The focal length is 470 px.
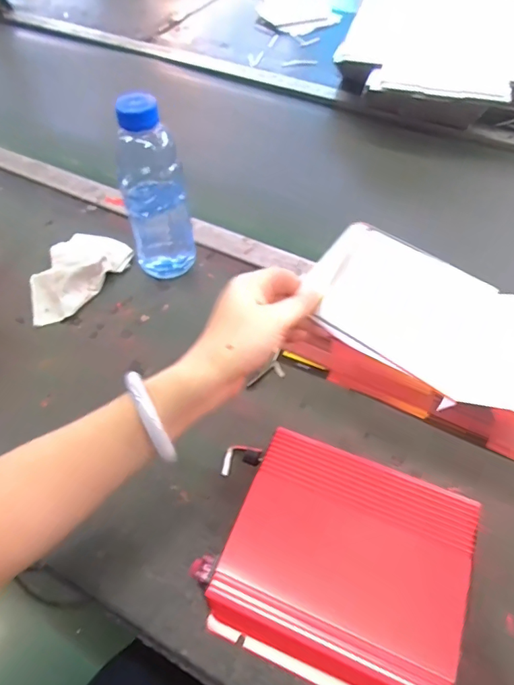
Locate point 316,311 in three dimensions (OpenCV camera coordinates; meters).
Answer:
(0.049, -0.026, 0.395)

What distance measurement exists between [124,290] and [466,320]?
397 mm

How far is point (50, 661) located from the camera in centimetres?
95.9

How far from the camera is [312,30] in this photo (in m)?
1.006

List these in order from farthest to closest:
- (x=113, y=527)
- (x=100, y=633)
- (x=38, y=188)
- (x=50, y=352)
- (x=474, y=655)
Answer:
(x=100, y=633), (x=38, y=188), (x=50, y=352), (x=113, y=527), (x=474, y=655)

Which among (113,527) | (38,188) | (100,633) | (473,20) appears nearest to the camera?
(113,527)

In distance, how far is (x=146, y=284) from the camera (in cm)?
59.7

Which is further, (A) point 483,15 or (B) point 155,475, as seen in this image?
(A) point 483,15

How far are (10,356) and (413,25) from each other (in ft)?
2.828

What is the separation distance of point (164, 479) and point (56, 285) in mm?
268

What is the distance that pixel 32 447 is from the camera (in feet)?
1.087

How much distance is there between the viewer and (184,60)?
927 millimetres

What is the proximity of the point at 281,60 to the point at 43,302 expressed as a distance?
698mm

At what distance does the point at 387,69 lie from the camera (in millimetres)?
752

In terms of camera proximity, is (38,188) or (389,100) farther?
(389,100)

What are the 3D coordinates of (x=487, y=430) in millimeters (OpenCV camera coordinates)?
(226, 87, 467)

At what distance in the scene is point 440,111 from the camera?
0.752 meters

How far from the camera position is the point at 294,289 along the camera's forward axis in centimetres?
39.8

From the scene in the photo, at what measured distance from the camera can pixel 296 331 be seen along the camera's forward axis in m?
0.400

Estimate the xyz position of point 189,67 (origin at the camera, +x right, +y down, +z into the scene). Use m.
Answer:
(-0.129, -0.527, 0.905)

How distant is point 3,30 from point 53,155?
1.263 feet

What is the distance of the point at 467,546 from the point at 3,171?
774mm
